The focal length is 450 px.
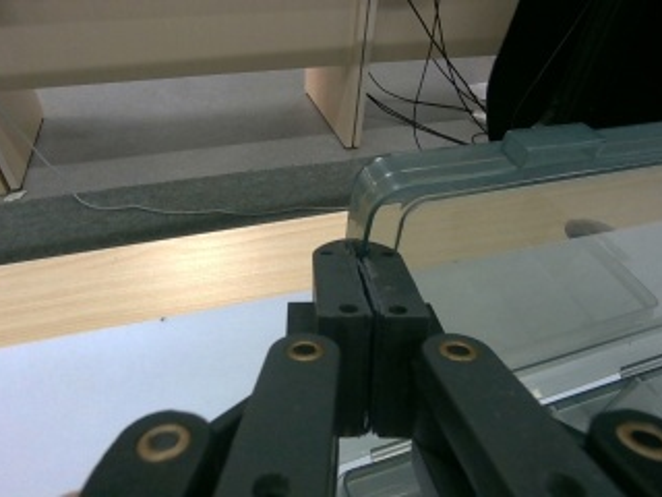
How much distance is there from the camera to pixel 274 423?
56 millimetres

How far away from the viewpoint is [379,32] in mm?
1489

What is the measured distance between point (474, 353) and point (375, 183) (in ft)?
0.166

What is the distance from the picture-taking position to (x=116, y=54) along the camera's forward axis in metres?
1.305

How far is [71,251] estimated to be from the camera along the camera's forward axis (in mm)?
1233

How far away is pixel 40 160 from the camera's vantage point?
1571 mm

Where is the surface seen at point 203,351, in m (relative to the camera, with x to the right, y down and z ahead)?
(-0.073, 0.059, 0.254)

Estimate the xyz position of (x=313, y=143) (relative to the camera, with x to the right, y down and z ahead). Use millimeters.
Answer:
(-71, -417, 1789)

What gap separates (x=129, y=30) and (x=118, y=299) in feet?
4.116

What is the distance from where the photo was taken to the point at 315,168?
5.428 feet

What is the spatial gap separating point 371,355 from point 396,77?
245.0cm

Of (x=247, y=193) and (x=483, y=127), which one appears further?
(x=483, y=127)

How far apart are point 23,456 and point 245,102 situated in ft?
6.620

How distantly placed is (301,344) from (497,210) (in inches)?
2.81

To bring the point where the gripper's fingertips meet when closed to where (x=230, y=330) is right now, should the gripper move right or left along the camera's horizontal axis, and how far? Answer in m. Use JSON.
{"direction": "left", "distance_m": 0.067}

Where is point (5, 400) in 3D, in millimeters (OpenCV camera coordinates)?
(-168, 78, 222)

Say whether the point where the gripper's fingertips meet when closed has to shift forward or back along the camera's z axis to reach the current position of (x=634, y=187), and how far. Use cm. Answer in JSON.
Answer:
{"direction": "forward", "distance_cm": 1.8}

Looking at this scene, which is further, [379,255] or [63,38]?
[63,38]

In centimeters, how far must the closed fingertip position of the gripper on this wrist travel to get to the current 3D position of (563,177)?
5.8

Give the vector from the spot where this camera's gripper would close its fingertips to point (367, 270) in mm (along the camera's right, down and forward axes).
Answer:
(1, -2, -16)

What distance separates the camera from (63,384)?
0.760ft

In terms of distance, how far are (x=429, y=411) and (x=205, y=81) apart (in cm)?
237.3

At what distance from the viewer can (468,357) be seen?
70mm

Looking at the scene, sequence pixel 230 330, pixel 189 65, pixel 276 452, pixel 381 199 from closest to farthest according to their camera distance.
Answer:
pixel 276 452, pixel 381 199, pixel 230 330, pixel 189 65

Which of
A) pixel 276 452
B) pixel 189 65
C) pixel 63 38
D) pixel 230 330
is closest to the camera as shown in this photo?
pixel 276 452

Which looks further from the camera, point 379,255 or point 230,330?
point 230,330

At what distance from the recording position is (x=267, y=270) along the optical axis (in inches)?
13.19
